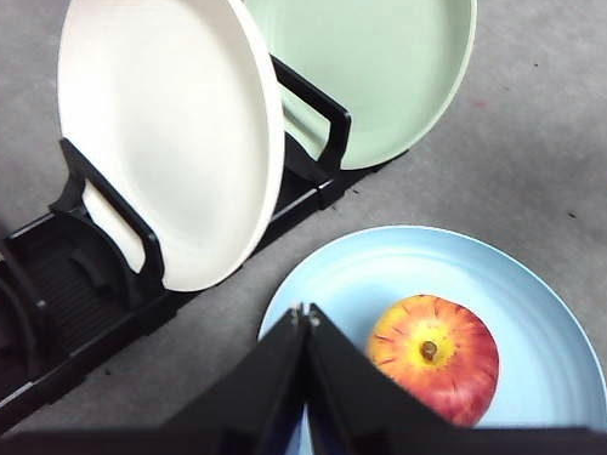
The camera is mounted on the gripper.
Report the depth value at the point at (452, 357). Report lengths in millimeters. Answer: Approx. 276 millimeters.
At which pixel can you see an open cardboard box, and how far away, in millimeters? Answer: Not in this picture.
Depth-wise, the point at (90, 251) or the apple at (434, 357): which comes first? Answer: The apple at (434, 357).
Length of the straight line joining the point at (329, 119) and the point at (304, 267), in millimeters? Answer: Approx. 107 millimeters.
Give the depth of the plate at (539, 318) relative to the camera. Report lengths in millimeters. Answer: Approx. 347 millimeters.
